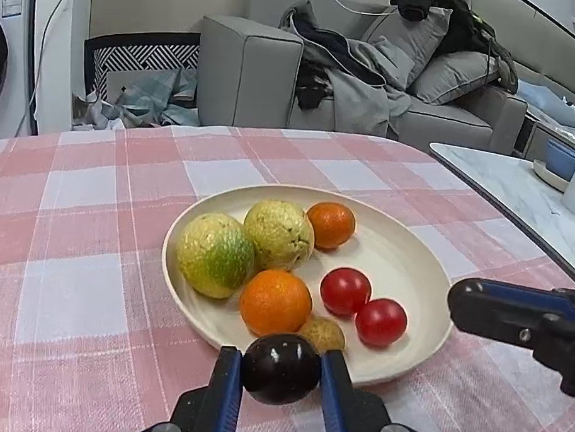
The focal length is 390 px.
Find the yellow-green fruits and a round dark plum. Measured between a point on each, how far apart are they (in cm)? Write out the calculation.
Yellow-green fruits: at (215, 255), depth ≈ 21.6 cm
Round dark plum: at (279, 378), depth ≈ 11.4 cm
Gap across the image ≈ 5.3 cm
Depth gap = 21.6 - 11.4 = 10.2 cm
Distance = √(gap across the image² + depth gap²) = √(5.3² + 10.2²) = 11.5 cm
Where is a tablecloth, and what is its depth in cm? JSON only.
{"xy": [38, 306], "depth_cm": 21.0}
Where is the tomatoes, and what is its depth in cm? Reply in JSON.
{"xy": [345, 291], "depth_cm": 23.4}
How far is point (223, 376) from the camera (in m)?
0.104
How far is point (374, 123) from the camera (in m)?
1.233
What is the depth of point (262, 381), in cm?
11.4
